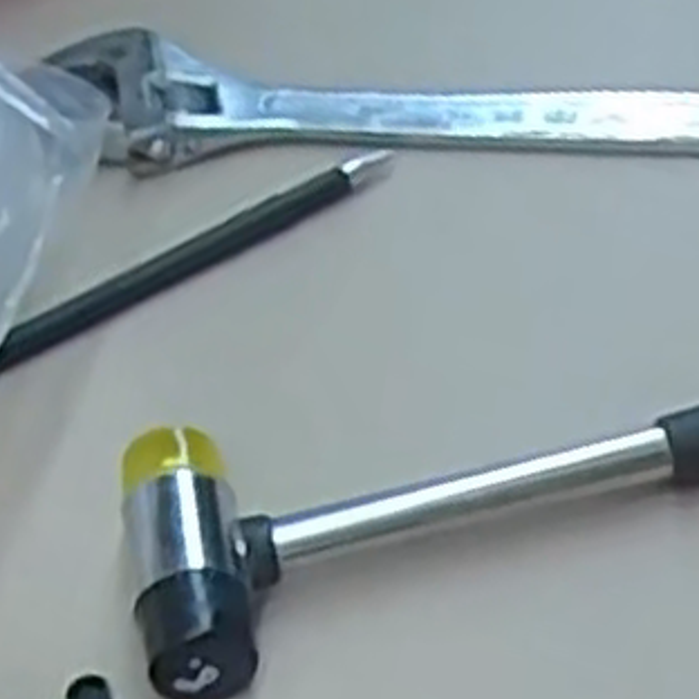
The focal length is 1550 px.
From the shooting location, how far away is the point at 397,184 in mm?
454

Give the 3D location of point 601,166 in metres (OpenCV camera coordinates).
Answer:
(0.074, -0.054, 0.450)

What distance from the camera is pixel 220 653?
31.5 cm

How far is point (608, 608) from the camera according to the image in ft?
1.090

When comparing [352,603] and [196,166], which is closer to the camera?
[352,603]

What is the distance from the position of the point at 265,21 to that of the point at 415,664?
51.0 cm

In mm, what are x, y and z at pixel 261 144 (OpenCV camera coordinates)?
(-27, -63, 475)

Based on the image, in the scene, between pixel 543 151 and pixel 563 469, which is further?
pixel 543 151

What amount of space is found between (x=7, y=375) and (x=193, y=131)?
104 millimetres

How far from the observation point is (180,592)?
32.0 centimetres

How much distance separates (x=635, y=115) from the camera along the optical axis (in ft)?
1.491

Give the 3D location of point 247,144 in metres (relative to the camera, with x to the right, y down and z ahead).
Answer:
(-0.031, -0.062, 0.475)

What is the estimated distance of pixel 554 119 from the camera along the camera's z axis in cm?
46.1

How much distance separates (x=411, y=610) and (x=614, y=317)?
0.438 feet

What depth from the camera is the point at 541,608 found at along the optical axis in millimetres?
332

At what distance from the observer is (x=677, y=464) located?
13.75 inches

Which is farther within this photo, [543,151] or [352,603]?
[543,151]

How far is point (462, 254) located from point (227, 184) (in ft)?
0.256

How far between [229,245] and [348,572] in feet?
0.425

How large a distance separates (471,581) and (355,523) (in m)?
0.029

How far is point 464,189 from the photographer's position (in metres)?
0.451
